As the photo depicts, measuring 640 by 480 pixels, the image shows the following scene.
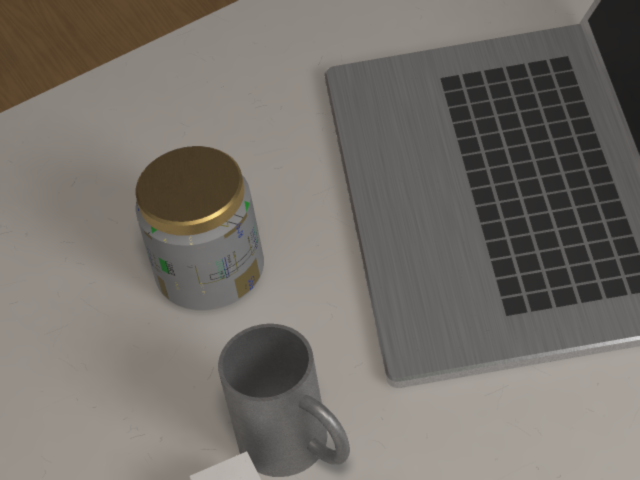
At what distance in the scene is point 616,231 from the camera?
1.203 meters

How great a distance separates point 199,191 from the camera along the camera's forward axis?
45.38 inches

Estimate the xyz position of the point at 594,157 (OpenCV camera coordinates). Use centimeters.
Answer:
(22.1, -6.6, 125.5)

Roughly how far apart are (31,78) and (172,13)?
0.780ft

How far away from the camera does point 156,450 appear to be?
1131mm

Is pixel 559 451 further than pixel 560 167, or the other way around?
pixel 560 167

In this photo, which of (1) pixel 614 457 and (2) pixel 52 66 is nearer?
(1) pixel 614 457

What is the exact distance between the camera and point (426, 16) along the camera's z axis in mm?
1407

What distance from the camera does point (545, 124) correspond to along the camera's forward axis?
128.7cm

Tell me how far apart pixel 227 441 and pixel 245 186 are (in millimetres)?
192

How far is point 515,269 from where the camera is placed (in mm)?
1190

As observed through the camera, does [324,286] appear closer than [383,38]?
Yes

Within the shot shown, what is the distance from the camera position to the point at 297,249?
124.2 centimetres

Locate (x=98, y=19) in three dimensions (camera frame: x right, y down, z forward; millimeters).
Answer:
(-339, -338, 2387)

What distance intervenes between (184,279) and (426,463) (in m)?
0.232

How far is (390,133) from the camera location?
129.9cm

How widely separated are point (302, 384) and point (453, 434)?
0.446 ft

